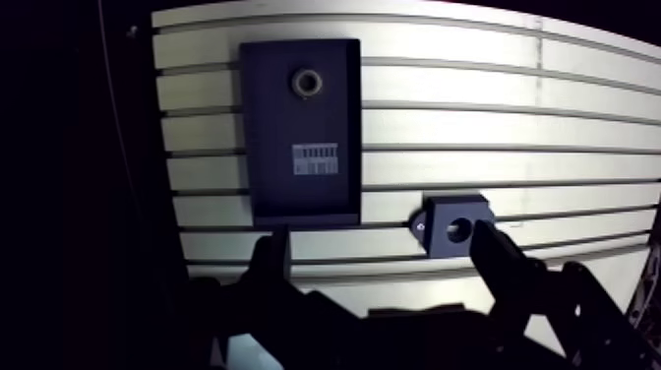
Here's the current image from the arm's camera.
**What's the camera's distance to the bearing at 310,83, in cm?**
39.8 centimeters.

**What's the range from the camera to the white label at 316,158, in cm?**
Depth: 43.0 centimeters.

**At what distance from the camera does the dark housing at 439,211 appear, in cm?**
That's 43.6 centimeters.

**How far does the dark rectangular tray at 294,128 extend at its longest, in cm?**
I'd put the dark rectangular tray at 294,128 at 21.0 centimeters.

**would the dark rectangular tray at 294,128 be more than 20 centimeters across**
no

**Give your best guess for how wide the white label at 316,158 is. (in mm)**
Something like 36 millimeters.

